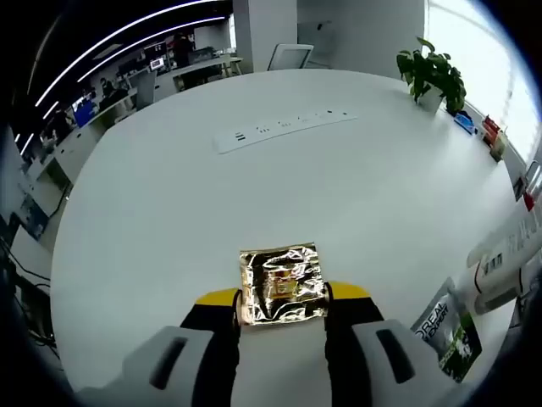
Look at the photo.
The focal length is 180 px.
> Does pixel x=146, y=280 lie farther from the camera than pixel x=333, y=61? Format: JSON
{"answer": false}
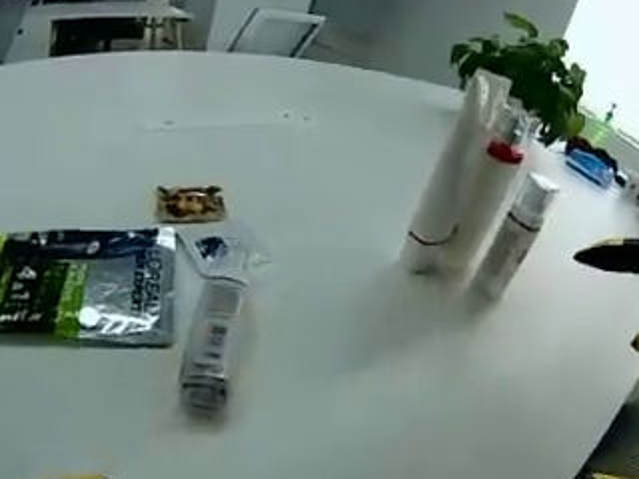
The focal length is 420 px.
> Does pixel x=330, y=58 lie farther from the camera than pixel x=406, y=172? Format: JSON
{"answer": true}
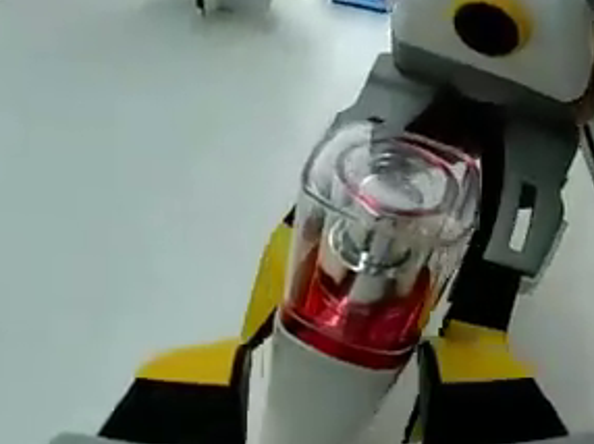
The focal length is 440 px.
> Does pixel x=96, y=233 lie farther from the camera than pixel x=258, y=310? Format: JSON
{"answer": true}
